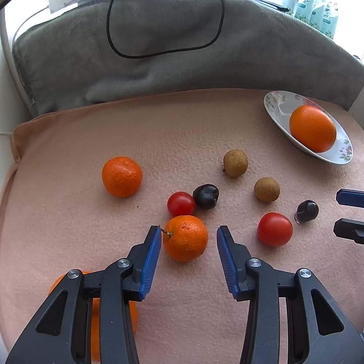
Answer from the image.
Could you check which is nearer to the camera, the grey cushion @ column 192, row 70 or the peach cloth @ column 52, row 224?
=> peach cloth
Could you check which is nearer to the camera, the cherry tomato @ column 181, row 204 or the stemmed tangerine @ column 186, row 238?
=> stemmed tangerine
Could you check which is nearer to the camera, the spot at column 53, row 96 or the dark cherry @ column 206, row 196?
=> dark cherry @ column 206, row 196
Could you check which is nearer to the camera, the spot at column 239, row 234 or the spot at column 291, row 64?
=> spot at column 239, row 234
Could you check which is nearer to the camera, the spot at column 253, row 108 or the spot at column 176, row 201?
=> spot at column 176, row 201
